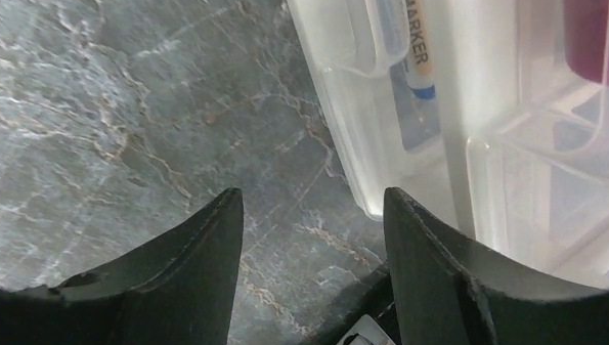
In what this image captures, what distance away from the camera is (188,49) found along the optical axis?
128mm

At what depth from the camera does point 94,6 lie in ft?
0.368

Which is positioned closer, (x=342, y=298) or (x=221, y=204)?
(x=221, y=204)

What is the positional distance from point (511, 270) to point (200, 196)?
0.335 feet

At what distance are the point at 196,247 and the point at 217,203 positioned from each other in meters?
0.032

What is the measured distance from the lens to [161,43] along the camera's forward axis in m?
0.123

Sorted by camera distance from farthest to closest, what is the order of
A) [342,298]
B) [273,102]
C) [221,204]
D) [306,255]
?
[342,298] → [306,255] → [273,102] → [221,204]

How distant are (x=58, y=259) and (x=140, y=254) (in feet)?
0.207

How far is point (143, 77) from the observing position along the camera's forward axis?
0.412 feet

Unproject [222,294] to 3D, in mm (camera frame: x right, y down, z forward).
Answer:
(-21, 31, 117)

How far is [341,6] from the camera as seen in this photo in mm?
133

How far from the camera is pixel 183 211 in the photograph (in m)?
0.150

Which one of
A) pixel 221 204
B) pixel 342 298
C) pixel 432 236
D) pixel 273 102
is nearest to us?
pixel 432 236

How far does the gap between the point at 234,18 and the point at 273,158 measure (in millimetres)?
50

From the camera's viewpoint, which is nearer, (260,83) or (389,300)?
(260,83)

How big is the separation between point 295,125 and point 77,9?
7.4cm

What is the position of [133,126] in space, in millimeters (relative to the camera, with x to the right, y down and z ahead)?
(-50, -14, 130)

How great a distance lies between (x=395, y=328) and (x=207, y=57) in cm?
13.5

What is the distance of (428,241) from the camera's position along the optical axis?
96mm

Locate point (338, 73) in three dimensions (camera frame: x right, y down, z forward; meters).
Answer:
(0.011, -0.033, 0.145)

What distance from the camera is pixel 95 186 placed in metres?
0.133

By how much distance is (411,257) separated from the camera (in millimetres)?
107
